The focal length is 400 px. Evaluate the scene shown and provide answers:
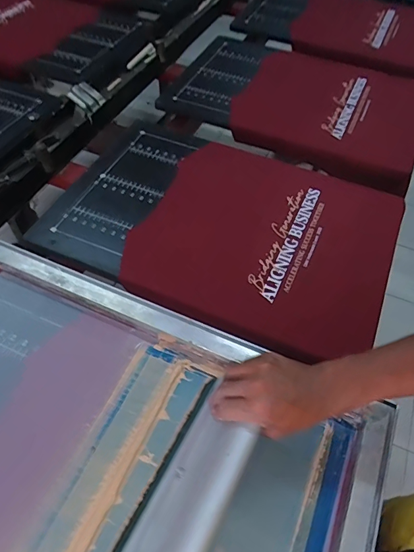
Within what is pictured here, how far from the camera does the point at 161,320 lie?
0.57m

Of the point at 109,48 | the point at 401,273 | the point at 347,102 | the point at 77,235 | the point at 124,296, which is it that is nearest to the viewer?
the point at 124,296

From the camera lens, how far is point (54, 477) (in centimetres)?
46.9

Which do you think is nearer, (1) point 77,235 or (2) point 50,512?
(2) point 50,512

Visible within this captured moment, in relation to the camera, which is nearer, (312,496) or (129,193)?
(312,496)

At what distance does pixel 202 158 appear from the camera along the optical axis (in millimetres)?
803

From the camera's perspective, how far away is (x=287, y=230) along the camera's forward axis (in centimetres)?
71.3

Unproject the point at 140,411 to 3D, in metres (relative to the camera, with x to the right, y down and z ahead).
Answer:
(-0.087, 0.176, 0.518)

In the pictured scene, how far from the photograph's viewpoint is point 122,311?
22.66 inches

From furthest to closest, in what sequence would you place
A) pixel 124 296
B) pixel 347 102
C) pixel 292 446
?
pixel 347 102
pixel 124 296
pixel 292 446

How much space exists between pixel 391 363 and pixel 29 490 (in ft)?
1.41

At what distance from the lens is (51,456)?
1.582ft

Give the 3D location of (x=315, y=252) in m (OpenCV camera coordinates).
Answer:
(0.186, -0.040, 0.689)

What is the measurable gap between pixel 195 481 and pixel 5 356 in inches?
12.53

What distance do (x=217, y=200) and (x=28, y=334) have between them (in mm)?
401

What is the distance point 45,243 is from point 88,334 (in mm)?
198

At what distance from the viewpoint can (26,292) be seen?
61.8cm

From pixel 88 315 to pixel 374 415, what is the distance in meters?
0.41

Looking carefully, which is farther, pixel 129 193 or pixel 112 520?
pixel 129 193

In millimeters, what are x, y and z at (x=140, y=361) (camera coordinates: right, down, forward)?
(-93, 120, 557)

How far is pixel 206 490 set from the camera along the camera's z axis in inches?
15.74

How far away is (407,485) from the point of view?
120.8cm

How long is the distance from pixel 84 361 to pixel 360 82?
2.946 ft
